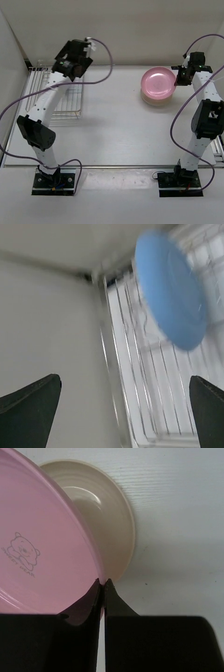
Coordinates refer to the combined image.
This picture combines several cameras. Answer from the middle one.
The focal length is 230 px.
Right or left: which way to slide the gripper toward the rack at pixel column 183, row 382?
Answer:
right
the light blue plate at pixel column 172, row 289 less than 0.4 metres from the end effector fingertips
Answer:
yes
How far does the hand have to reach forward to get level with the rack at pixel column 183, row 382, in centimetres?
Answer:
18.6
